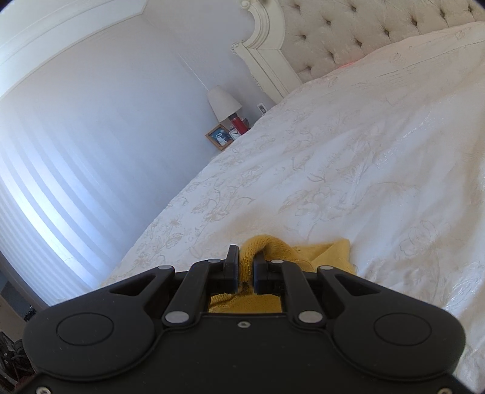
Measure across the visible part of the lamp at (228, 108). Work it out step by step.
Actual span ≈ 19.8 cm
Endpoints: (218, 121), (236, 100)
Apparent span = √((236 − 218)² + (121 − 100)²) = 28 px
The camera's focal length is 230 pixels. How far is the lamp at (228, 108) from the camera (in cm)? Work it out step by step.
Depth = focal length × actual span / apparent span = 230 × 19.8 / 28 = 162.6 cm
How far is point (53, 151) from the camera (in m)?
1.064
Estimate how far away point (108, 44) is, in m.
1.218
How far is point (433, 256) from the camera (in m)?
0.165
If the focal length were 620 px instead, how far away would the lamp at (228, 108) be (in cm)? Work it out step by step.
Depth = focal length × actual span / apparent span = 620 × 19.8 / 28 = 438.4 cm
